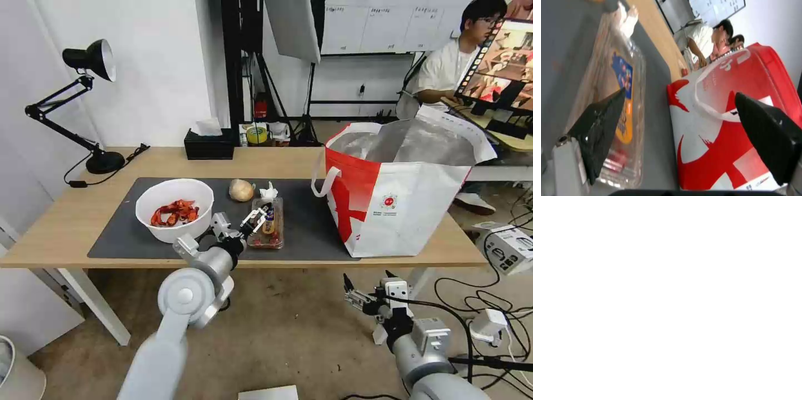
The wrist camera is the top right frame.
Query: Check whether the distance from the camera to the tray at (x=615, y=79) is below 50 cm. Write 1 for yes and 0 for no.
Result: 1
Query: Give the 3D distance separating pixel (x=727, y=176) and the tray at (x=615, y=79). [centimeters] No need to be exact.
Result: Approximately 26 cm.
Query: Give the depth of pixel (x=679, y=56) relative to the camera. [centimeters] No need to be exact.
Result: Close to 82 cm.
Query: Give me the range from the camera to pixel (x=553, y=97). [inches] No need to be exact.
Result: I'd say 6 in.
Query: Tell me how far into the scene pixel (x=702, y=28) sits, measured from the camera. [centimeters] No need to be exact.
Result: Estimated at 211 cm.
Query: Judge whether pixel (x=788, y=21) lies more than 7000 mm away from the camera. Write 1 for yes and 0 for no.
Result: 0
